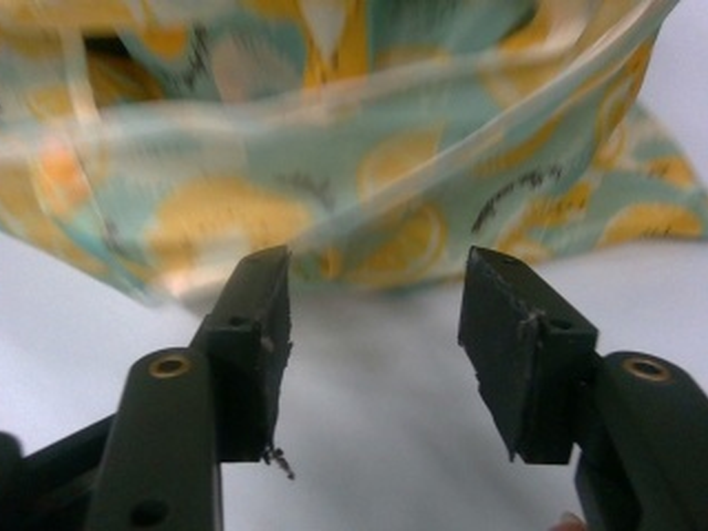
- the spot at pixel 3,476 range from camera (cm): 5
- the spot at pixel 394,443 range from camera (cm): 16
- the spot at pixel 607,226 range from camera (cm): 19
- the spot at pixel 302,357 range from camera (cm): 17
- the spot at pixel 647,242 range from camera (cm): 20
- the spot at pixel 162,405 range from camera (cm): 6
